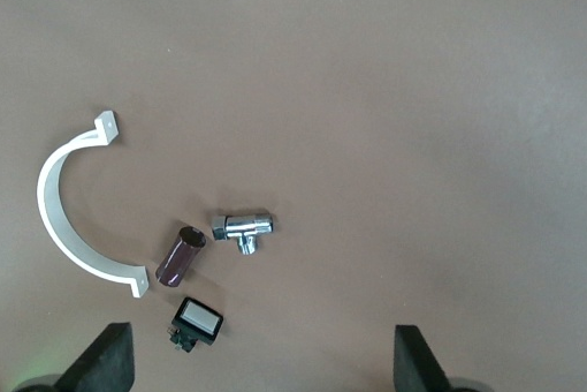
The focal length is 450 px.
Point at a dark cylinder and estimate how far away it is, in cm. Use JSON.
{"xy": [178, 255], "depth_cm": 44.7}
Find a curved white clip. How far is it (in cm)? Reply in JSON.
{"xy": [63, 217], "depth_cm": 47.3}
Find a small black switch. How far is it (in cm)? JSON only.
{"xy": [196, 324], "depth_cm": 47.7}
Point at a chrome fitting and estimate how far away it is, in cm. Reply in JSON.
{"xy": [242, 228], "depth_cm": 43.4}
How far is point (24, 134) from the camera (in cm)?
44.2
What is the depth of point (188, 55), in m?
0.393
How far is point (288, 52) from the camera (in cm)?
38.2
